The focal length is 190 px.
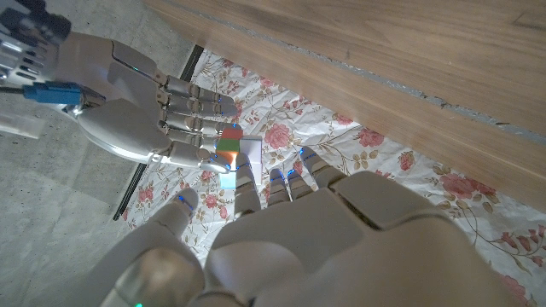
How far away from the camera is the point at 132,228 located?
36.43 inches

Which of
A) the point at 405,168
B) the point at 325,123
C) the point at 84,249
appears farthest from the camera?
the point at 84,249

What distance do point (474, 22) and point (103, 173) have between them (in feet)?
3.910

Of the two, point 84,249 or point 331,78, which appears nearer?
point 331,78

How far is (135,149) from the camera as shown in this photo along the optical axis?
0.528 ft

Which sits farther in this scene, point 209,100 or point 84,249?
point 84,249

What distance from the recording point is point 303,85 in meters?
0.506

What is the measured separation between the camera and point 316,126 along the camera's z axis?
58.2cm

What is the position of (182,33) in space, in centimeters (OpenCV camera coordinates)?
(-34.6, -46.1, 77.1)

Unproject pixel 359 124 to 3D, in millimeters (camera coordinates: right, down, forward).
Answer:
(256, -85, 537)

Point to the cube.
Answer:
(230, 153)

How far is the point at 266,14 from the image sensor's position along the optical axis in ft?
0.980

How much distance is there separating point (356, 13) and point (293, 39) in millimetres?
136

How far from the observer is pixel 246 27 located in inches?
14.86

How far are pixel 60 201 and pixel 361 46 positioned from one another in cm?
118.7

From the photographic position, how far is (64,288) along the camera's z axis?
1016 millimetres

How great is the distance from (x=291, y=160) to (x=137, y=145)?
0.479 meters

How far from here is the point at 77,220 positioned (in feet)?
2.937
